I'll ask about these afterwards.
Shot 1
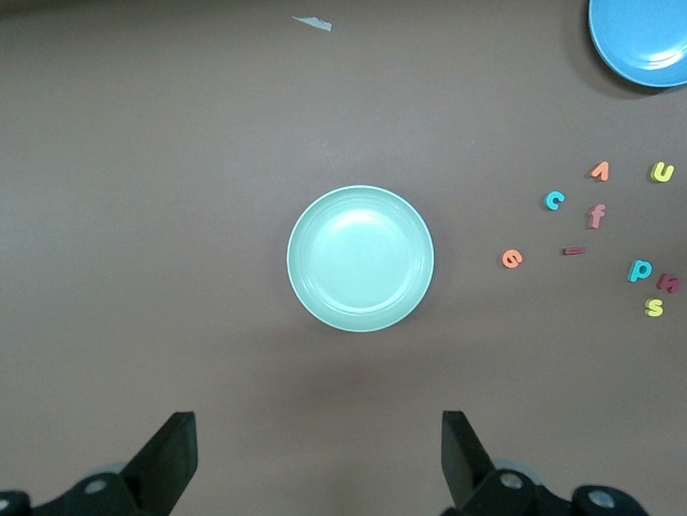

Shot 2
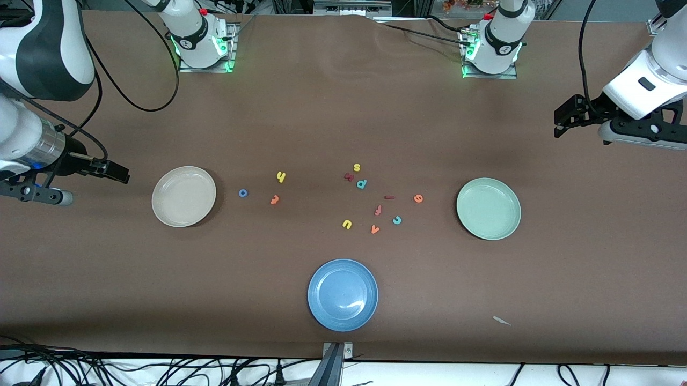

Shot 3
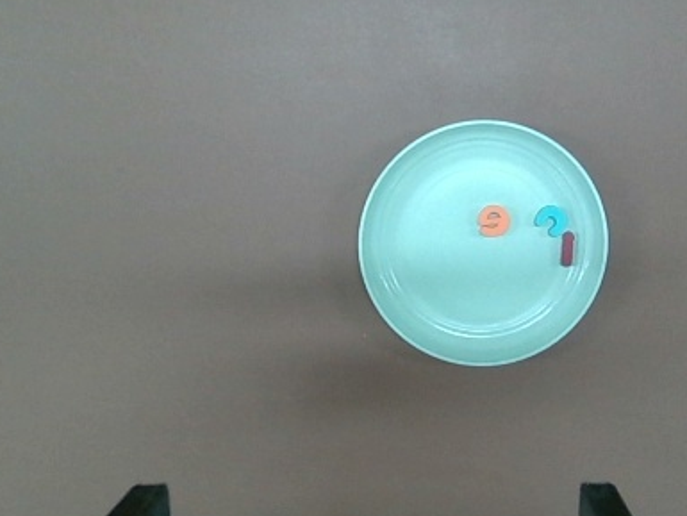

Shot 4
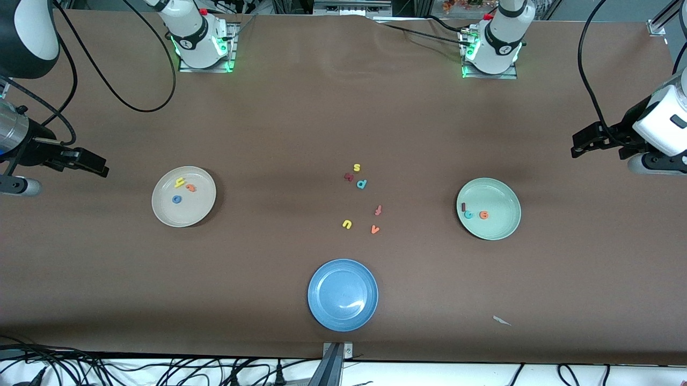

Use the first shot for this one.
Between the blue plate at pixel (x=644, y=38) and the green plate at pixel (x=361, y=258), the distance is 19 in.
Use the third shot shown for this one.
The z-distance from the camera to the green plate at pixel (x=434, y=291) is 22 in.
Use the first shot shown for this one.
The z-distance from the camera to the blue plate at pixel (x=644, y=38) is 22 in.
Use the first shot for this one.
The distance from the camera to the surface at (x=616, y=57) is 22 in.
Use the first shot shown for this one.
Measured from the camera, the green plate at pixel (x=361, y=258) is 23 in away.
